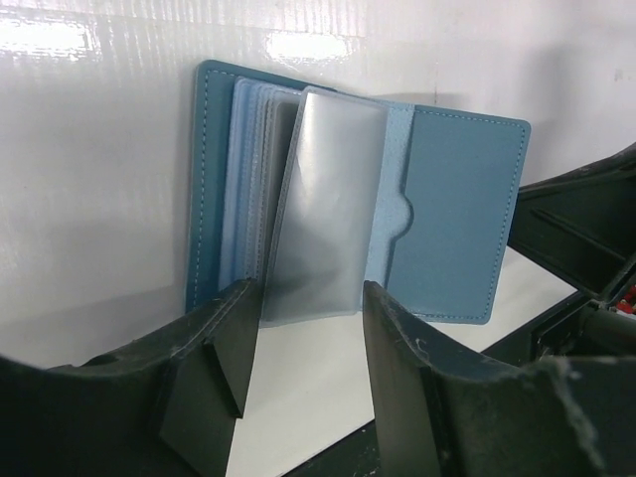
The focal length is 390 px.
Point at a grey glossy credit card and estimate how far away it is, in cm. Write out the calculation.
Location: (323, 214)
Endpoints: (308, 320), (343, 97)
Size in pixels = √((343 - 308)² + (320 - 97)²) = 226 px
Physical size ≈ 9.3 cm
Distance = focal length × physical size / size in pixels = 390 × 9.3 / 226 = 16.0 cm
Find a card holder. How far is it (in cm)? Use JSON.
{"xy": [451, 208], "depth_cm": 17.1}
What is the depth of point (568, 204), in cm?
19.7
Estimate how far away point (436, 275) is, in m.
0.179
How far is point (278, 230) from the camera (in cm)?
14.8
